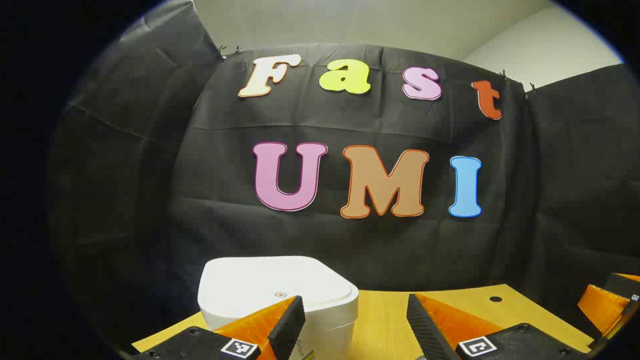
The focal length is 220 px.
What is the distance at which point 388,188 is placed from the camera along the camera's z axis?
72.9cm

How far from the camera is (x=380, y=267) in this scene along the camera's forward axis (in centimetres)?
70.6

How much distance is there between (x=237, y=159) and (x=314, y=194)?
0.371 metres

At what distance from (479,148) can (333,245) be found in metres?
0.753

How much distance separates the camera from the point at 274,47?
91.9 cm

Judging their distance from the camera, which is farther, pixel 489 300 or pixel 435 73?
pixel 435 73

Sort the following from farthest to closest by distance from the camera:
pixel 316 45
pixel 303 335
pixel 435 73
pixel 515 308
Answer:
pixel 316 45
pixel 435 73
pixel 515 308
pixel 303 335

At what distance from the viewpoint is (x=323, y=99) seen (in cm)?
82.0

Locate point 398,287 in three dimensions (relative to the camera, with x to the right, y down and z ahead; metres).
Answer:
(0.300, 0.486, 0.685)

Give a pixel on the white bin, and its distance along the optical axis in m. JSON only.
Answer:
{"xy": [321, 333], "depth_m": 0.183}

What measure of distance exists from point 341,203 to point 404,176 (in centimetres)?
26.0

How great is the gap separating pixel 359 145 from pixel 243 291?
0.674 metres

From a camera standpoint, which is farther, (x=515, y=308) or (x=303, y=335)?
(x=515, y=308)

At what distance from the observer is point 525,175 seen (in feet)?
1.818

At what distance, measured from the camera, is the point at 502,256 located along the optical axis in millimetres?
577

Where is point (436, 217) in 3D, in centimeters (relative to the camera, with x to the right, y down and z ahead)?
(43.9, 15.7, 69.1)

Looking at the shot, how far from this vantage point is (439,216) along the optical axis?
0.689 meters

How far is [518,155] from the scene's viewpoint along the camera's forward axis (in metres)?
0.578
